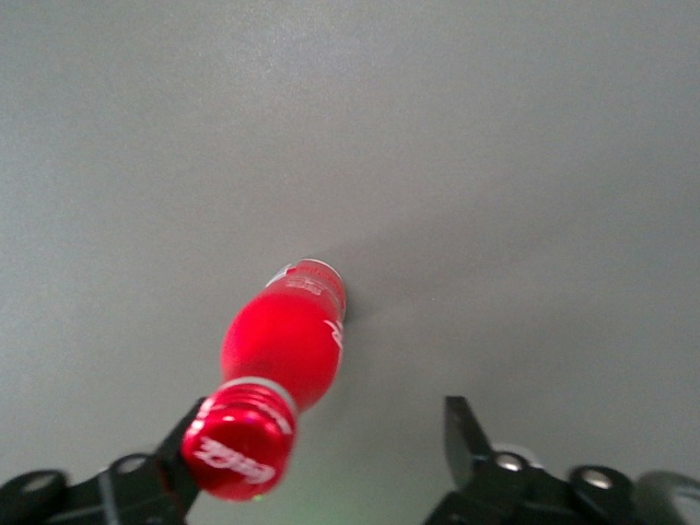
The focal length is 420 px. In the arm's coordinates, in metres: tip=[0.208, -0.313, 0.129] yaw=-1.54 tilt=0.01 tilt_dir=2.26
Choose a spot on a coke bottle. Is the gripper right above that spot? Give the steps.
Coke bottle: pixel (288, 348)
Going straight down, the gripper lands at: (344, 310)
Gap right in the image ≈ -0.012 m
Gap up in the image ≈ 0.024 m, ignoring height (the point only appears below the landing spot because of the viewpoint)
Image right, in the arm's axes = (cos(yaw), sin(yaw)) = (cos(-1.54), sin(-1.54)) = (0.031, -1.000)
Image up, in the arm's axes = (-sin(yaw), cos(yaw)) = (1.000, 0.031)
Move = gap right × image right + gap up × image up = -0.012 × (0.031, -1.000) + 0.024 × (1.000, 0.031) = (0.024, 0.013) m
Target = tip + move = (0.208, -0.313) + (0.024, 0.013) = (0.232, -0.300) m
Length of the move = √(0.024² + 0.013²) = 0.027 m
Lined up (within 0.02 m)? 0.027 ≥ 0.02, so no
